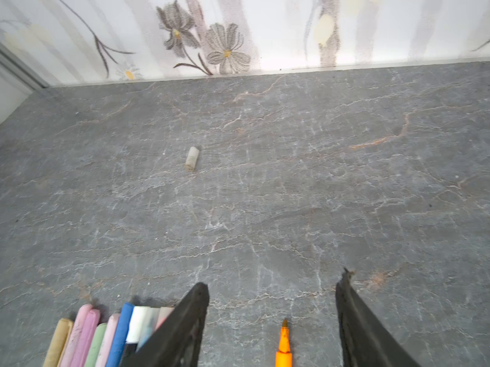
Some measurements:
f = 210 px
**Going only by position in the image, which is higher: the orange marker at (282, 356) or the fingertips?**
The fingertips

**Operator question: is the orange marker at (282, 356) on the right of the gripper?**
Yes

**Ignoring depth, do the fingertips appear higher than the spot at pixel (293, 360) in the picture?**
Yes

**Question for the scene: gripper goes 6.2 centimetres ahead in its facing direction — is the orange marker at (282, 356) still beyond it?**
No

